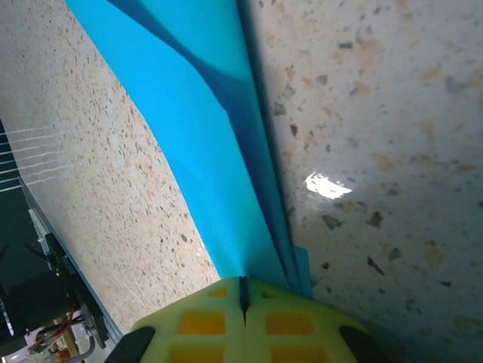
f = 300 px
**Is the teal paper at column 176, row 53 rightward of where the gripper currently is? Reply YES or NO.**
NO

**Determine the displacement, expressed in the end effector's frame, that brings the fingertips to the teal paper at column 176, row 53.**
left 1.9 cm; up 6.9 cm; forward 1.7 cm

